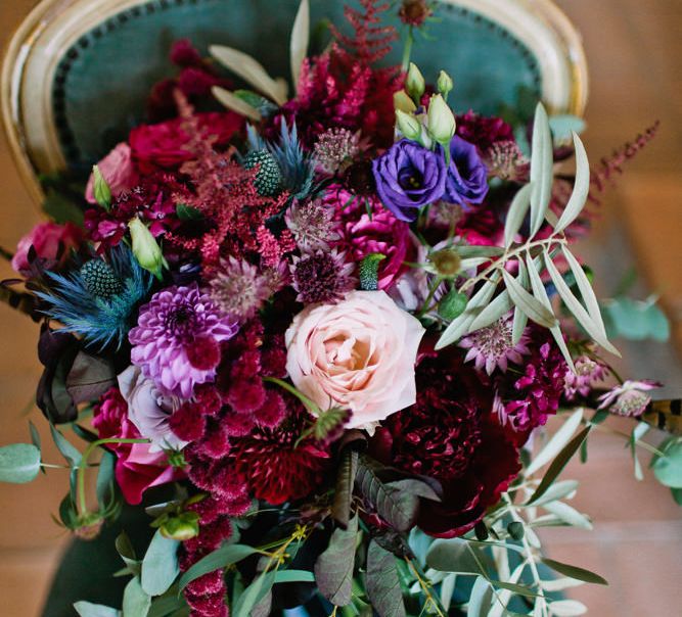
- real distance the blush pink rose at pixel (356, 356) to the red astilbe plume at pixel (227, 202): 12 cm
- gripper opening for the red astilbe plume at pixel (227, 202): 7 cm
- the blush pink rose at pixel (356, 356) real width: 8 cm
